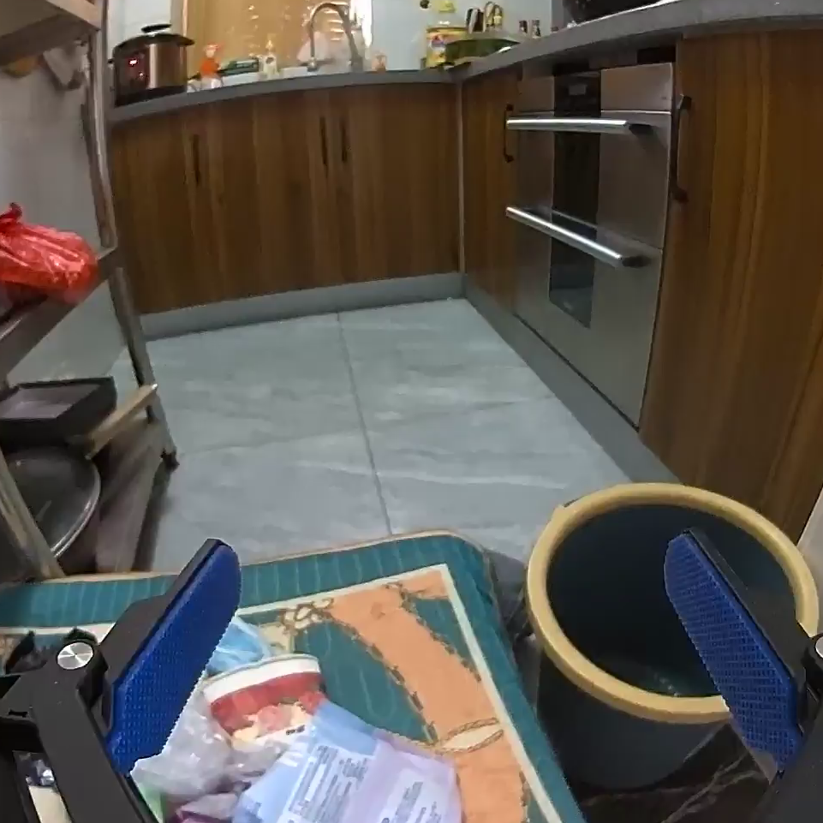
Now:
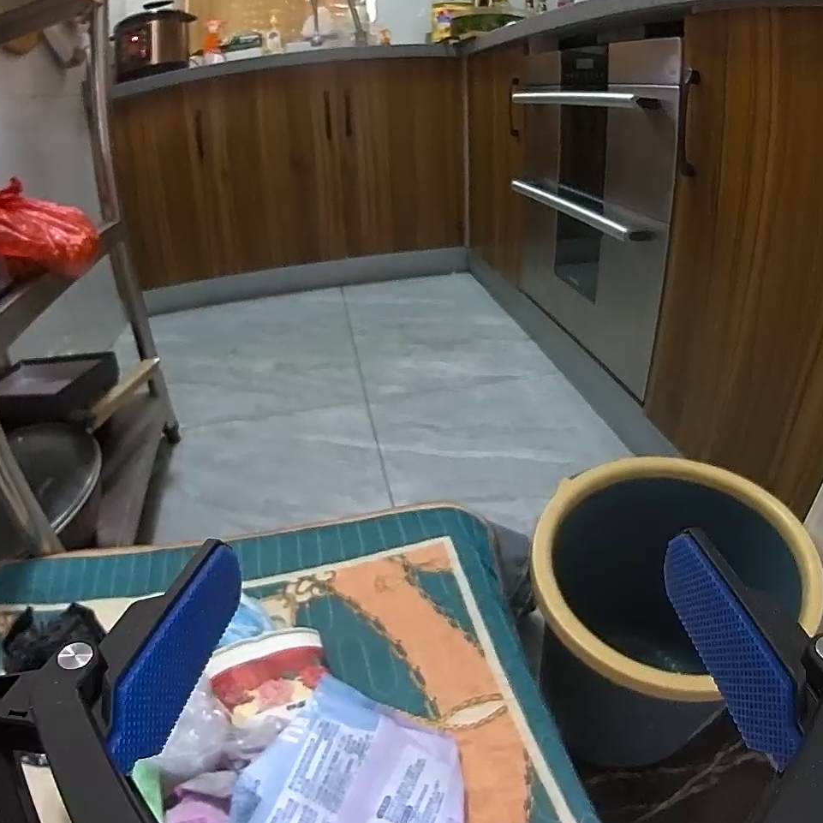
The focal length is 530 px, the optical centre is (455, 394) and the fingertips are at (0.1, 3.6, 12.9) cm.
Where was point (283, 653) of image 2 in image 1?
[282, 679]
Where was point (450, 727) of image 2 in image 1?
[446, 751]
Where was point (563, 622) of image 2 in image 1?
[558, 647]
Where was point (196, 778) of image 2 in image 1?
[197, 800]
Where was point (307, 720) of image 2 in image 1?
[306, 744]
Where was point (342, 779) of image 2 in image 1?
[341, 802]
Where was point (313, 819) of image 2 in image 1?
out of view
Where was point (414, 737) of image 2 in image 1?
[412, 761]
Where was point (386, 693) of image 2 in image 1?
[384, 718]
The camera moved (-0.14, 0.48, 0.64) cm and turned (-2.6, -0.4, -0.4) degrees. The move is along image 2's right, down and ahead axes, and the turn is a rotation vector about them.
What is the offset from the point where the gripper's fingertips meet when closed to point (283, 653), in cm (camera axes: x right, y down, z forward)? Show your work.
In image 1: (282, 679)
Lens distortion: too large to triangulate
Depth ~ 32.3 cm
Right of the camera ~ -11.9 cm
Down from the camera ~ 18.1 cm
From the fingertips = (right, down, depth) - fingertips = (-11.9, 18.1, 32.3) - (0.1, 3.6, 12.9) = (-12.0, 14.5, 19.4) cm
Would the fingertips close on that exact spot? no
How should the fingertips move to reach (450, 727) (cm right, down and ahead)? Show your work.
In image 1: (446, 751)
Lens distortion: too large to triangulate
Depth ~ 30.2 cm
Right of the camera ~ -0.3 cm
Down from the camera ~ 22.2 cm
From the fingertips = (right, down, depth) - fingertips = (-0.3, 22.2, 30.2) - (0.1, 3.6, 12.9) = (-0.4, 18.6, 17.3) cm
Would the fingertips close on that exact spot? no
